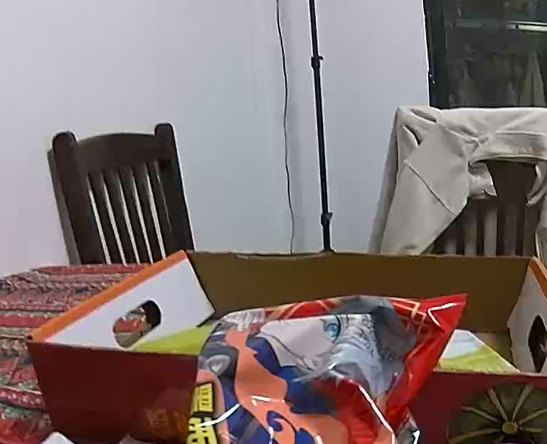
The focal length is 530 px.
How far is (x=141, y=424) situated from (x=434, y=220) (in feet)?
3.48

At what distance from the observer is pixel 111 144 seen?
3.500 ft

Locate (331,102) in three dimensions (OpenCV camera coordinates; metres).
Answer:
(0.201, -0.433, 1.858)

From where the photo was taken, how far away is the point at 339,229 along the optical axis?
6.294 feet

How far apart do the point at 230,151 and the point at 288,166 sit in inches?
13.87

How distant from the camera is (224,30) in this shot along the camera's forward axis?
1.58 metres

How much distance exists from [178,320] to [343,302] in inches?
12.93

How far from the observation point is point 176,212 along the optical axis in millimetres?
1267

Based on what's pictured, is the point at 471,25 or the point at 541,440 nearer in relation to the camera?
the point at 541,440

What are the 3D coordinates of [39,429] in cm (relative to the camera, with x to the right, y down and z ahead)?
(-17.0, 13.9, 32.8)

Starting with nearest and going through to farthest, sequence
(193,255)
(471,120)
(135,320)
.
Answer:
(135,320)
(193,255)
(471,120)

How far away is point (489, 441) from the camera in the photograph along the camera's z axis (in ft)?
0.72

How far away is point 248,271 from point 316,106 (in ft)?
4.71

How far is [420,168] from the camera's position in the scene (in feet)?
4.11

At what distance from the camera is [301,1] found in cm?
179.4

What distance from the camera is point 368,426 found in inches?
4.91

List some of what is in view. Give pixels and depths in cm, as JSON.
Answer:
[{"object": "light stand", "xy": [316, 63], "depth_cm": 180.5}]

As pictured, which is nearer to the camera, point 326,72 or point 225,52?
point 225,52
